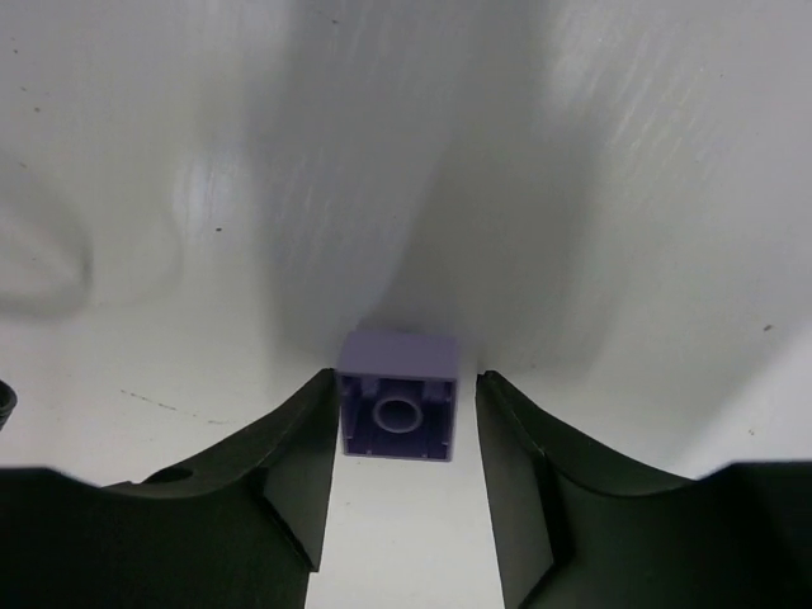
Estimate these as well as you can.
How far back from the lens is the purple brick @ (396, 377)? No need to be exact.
13 cm

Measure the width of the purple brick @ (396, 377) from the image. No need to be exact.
3 cm

